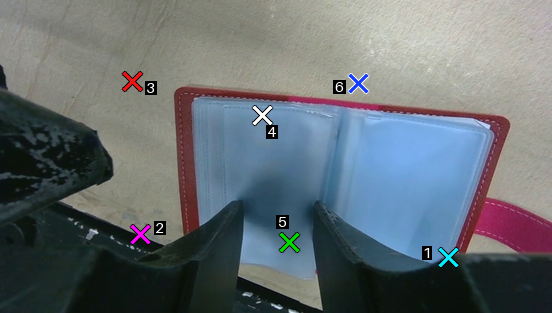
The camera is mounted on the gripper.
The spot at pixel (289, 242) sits 6.2 in from the camera.
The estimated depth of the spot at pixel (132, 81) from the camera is 5.9 in.
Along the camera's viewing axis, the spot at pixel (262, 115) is 5.5 in out.
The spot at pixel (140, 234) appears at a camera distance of 7.2 in.
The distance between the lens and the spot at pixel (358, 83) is 5.3 in.
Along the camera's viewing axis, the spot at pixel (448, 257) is 1.3 in out.
